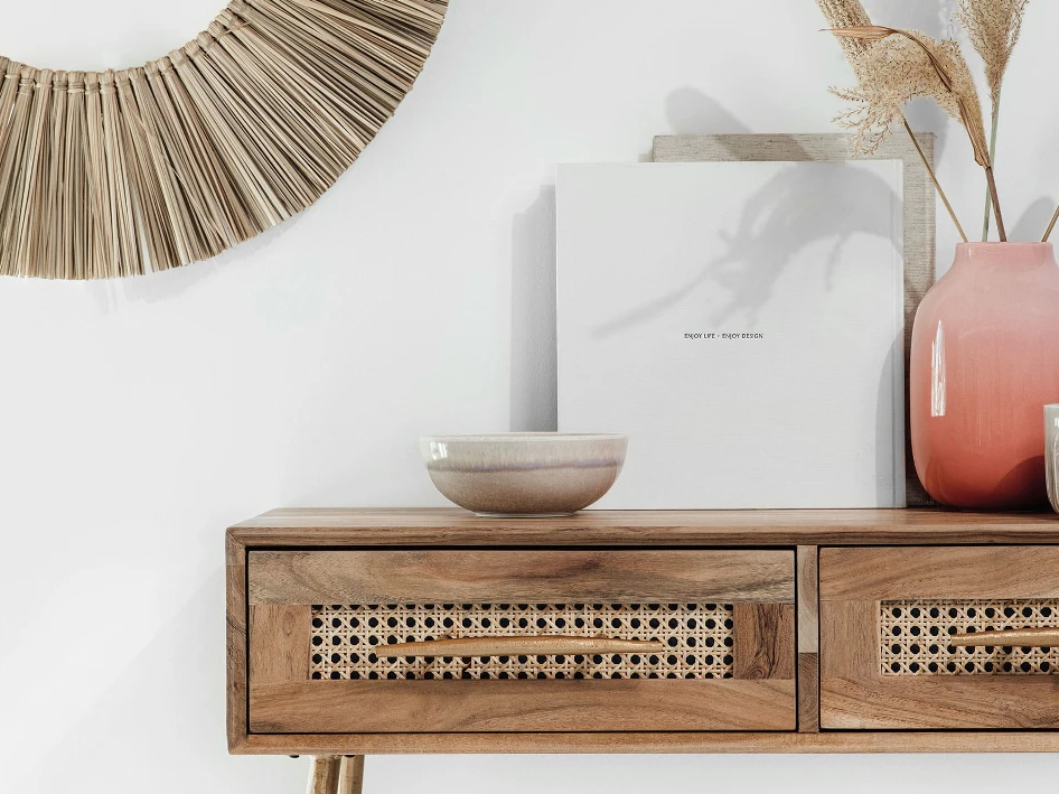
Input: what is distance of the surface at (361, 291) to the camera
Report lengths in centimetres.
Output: 146.3
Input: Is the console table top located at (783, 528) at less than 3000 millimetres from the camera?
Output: Yes
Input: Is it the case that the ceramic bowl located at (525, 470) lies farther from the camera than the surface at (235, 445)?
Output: No
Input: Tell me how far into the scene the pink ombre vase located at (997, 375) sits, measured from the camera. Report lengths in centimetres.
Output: 130.9
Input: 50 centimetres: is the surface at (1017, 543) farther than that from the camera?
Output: Yes
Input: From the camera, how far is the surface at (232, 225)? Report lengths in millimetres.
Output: 1439
